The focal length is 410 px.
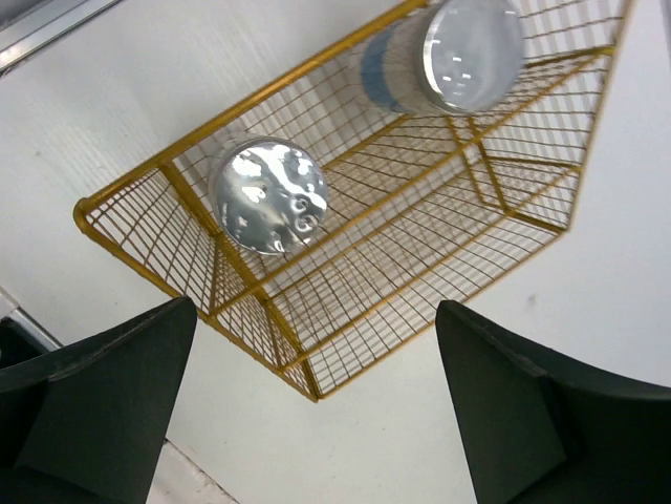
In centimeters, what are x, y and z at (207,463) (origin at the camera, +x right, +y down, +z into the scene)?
(-14.1, 23.3, 46.3)

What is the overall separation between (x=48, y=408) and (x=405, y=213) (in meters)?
0.379

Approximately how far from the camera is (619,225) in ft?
1.693

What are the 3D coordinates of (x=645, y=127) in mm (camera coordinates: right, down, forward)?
(373, -155, 480)

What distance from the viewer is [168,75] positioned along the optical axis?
0.336 m

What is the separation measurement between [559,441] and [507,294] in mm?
468

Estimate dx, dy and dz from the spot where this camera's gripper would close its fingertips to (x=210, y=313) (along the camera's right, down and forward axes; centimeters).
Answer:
(-5.5, 1.0, 5.5)

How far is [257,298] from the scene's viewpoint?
410 mm

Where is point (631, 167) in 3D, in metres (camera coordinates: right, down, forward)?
(0.366, -0.111, 0.492)

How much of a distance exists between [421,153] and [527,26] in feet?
0.537

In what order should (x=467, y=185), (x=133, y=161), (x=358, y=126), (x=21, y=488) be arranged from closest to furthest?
(x=21, y=488)
(x=133, y=161)
(x=358, y=126)
(x=467, y=185)

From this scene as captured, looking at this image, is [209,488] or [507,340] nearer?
[507,340]

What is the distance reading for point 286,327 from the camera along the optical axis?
0.430m

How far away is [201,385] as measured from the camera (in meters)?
0.431

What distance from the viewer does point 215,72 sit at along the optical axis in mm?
344

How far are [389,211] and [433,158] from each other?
70 millimetres

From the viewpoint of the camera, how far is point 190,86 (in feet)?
1.125

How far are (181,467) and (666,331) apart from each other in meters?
0.696

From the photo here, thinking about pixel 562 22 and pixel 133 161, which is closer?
pixel 133 161

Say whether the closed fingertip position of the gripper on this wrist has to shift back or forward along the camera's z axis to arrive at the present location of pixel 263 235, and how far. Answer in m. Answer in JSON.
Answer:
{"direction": "forward", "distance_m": 0.055}

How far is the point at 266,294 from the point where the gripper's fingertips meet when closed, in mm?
272

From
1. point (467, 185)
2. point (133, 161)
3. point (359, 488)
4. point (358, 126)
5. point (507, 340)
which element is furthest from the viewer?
point (359, 488)

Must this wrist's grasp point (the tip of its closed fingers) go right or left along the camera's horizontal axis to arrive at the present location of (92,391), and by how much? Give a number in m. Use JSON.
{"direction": "left", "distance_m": 0.045}

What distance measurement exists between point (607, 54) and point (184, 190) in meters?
0.314

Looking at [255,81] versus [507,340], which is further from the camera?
[255,81]

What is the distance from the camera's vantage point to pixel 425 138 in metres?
0.399

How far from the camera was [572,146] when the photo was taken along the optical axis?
44.4cm
